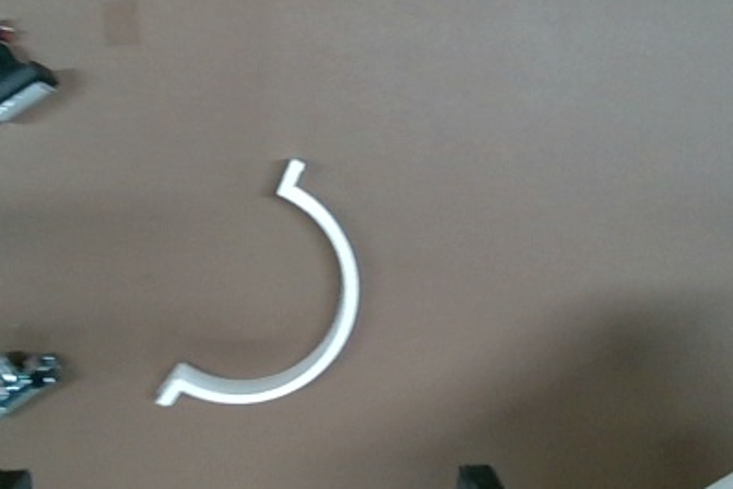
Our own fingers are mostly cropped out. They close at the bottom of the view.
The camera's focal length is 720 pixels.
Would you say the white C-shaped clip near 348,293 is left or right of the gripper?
right

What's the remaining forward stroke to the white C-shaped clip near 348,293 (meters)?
0.338 m

